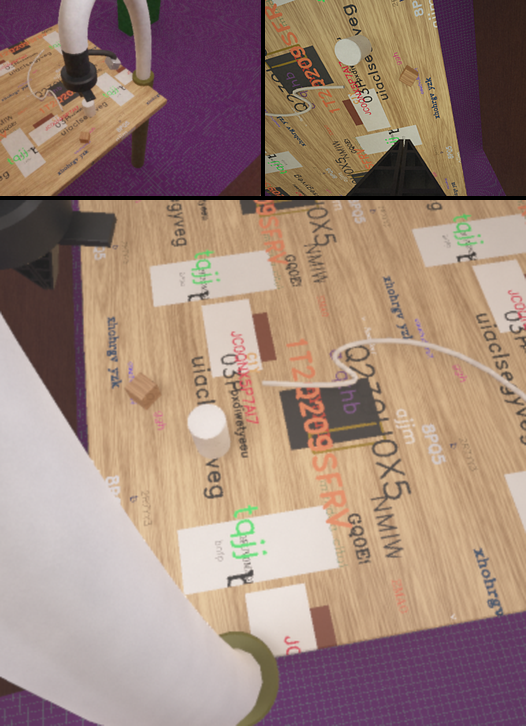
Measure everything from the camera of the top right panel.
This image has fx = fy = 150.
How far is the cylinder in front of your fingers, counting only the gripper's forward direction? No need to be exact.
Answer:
0.17m
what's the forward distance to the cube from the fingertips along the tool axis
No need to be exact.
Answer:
0.21m
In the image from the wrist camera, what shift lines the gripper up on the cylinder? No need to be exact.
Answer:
0.10m left, 0.04m up
